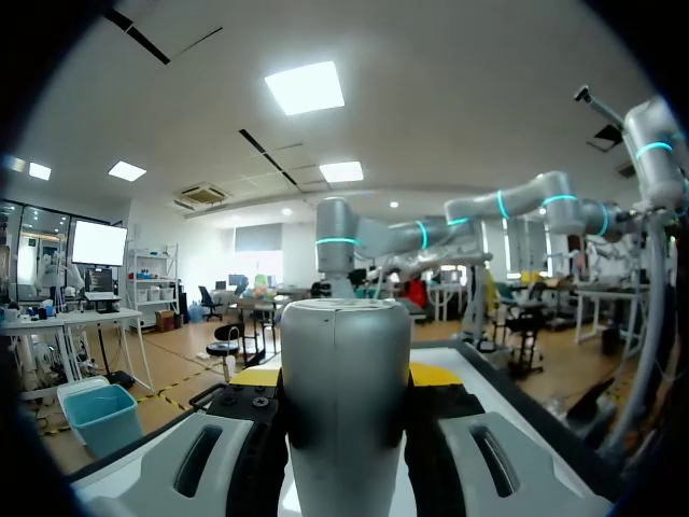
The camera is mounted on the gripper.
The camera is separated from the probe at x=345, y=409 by 68 mm.
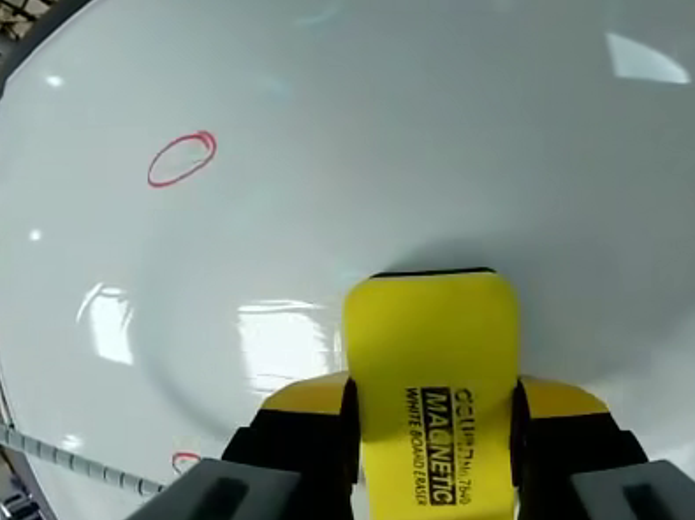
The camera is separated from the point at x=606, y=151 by 103 mm.
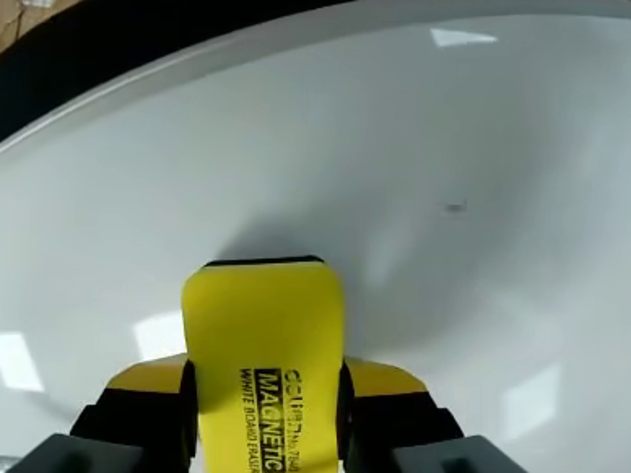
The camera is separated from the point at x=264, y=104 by 124 mm.
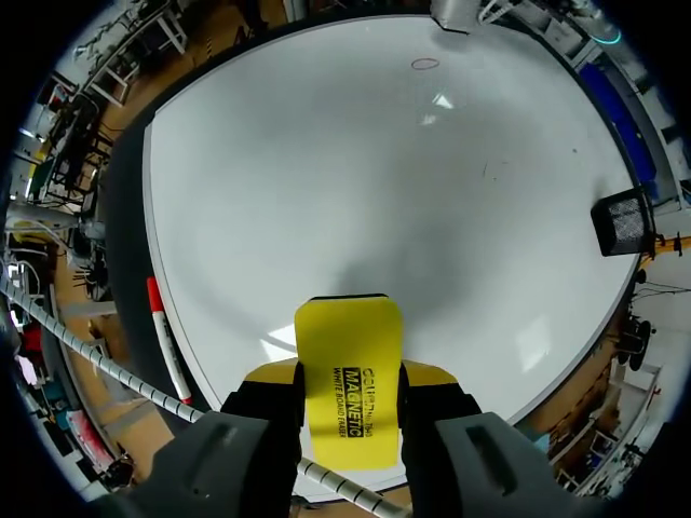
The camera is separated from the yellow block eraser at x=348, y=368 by 93 mm.
